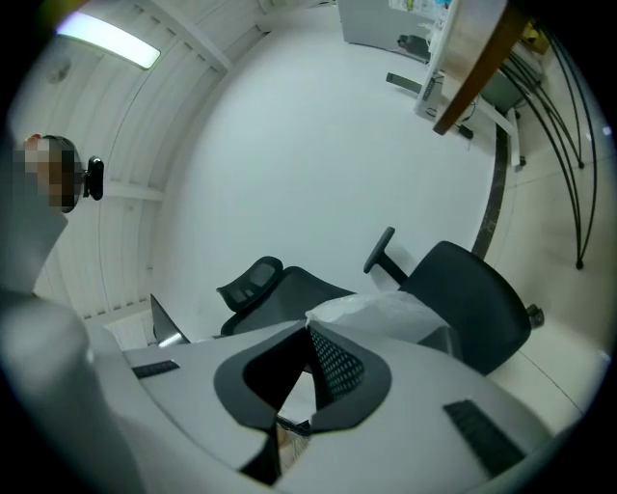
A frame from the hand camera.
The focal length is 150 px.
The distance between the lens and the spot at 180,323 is 1273 mm.
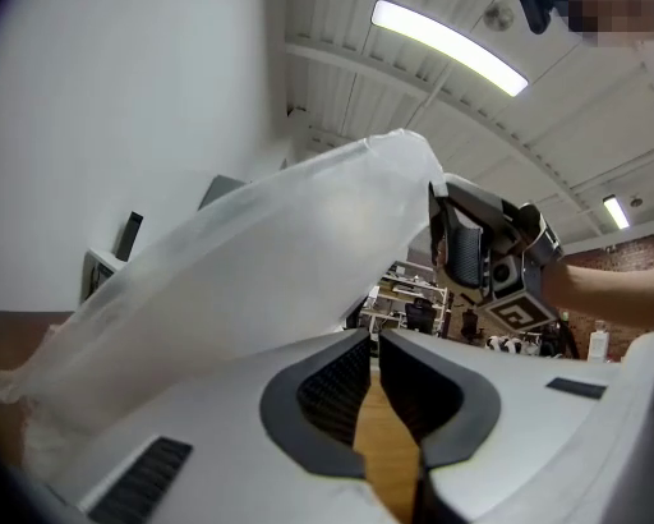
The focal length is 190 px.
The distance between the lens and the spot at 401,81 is 1053 mm.
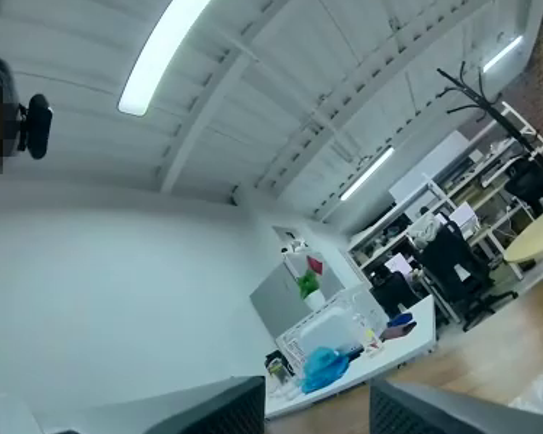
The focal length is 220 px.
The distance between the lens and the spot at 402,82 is 2324 mm.
